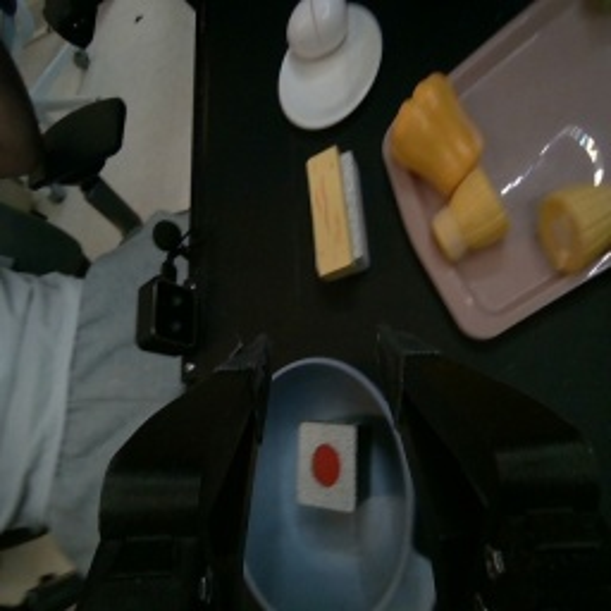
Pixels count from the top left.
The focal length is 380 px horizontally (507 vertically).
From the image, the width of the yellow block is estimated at 0.04 metres.
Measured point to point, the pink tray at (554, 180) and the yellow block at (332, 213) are 0.15 metres apart.
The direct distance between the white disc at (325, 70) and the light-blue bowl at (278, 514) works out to 0.30 metres.
